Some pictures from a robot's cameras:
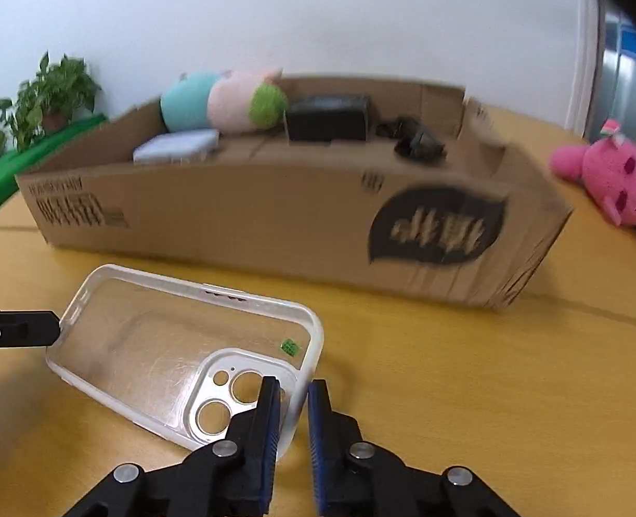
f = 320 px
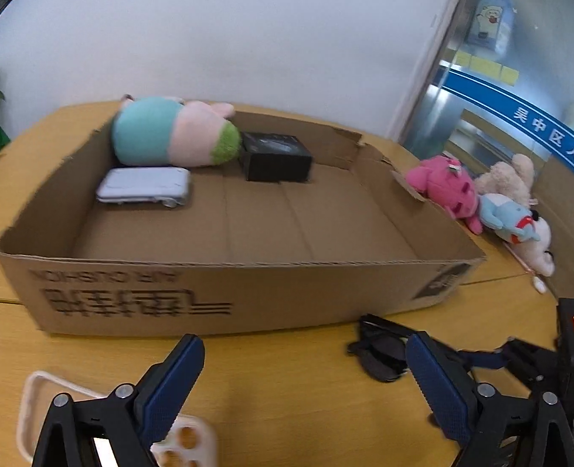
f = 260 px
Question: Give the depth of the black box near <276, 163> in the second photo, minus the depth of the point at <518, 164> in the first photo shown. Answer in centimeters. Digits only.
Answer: 17.1

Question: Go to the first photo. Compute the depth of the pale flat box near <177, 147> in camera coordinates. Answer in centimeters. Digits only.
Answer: 34.1

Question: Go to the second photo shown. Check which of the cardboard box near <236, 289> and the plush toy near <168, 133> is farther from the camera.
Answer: plush toy

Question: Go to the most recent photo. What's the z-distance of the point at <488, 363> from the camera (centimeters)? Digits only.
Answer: 18.4

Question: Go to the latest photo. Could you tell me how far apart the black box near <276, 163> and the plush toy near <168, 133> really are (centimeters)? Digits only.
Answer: 16.0

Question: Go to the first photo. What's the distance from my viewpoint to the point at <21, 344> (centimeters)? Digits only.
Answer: 11.3

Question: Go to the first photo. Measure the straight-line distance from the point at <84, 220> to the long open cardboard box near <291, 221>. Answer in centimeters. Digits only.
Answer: 18.4

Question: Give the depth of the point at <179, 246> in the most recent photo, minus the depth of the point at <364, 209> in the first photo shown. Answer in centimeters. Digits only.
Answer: 8.7

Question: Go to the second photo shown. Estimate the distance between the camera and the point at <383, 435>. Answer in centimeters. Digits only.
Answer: 14.6

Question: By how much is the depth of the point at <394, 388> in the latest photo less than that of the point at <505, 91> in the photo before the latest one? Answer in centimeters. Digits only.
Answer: 53.5

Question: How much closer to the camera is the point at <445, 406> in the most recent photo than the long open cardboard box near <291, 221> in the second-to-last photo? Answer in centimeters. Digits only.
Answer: 10.9

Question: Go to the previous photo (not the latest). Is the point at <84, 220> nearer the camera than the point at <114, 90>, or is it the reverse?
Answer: point at <84, 220>

